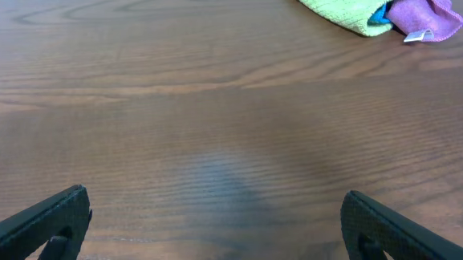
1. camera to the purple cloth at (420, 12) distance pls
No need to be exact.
about 34 cm
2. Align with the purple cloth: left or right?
right
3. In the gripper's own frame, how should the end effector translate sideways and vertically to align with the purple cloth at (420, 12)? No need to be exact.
right by 27 cm and up by 5 cm
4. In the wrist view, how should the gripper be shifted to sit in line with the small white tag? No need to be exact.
right by 26 cm and up by 3 cm
